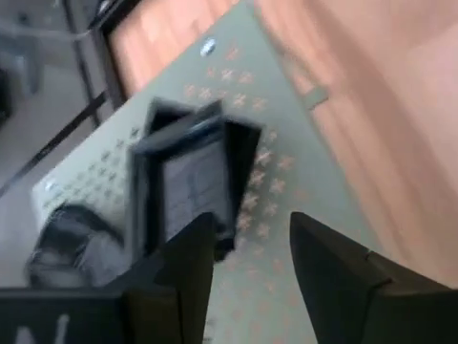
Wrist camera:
gap fingertips the square black mini plate @ (190, 182): 4.4cm
the pale green perforated stand @ (301, 163) offset left or right of the gripper: 2.3cm right
vertical fingertip jog to the pale green perforated stand @ (301, 163) in wrist frame: 1.3cm up
axial distance tip to the pale green perforated stand @ (301, 163): 3.4cm
